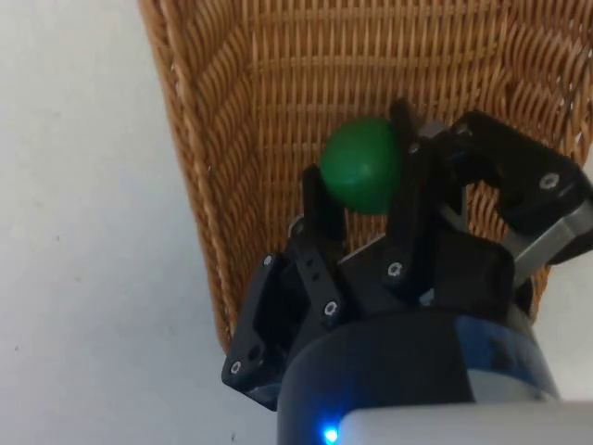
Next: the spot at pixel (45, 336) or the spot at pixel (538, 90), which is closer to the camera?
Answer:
The spot at pixel (538, 90).
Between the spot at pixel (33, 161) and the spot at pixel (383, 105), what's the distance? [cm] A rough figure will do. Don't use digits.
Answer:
Twenty-two centimetres.
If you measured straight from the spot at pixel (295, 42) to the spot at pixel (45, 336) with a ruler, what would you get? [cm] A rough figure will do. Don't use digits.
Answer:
Thirty-three centimetres.
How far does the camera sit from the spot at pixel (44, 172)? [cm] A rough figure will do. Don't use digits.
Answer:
Thirty-six centimetres.
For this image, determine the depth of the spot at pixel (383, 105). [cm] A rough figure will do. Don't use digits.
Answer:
Thirty centimetres.
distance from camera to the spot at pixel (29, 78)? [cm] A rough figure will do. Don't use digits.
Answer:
Thirty-one centimetres.
